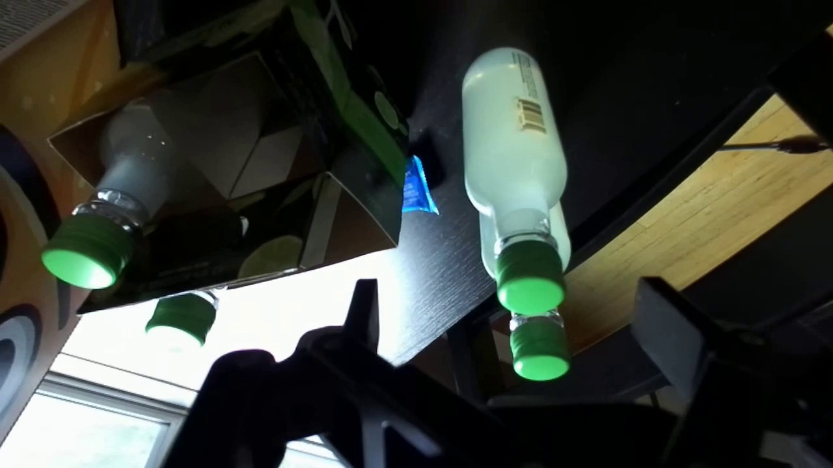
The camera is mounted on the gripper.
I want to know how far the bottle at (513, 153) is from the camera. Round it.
22cm
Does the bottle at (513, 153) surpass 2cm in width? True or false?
true
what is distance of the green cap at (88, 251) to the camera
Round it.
17cm
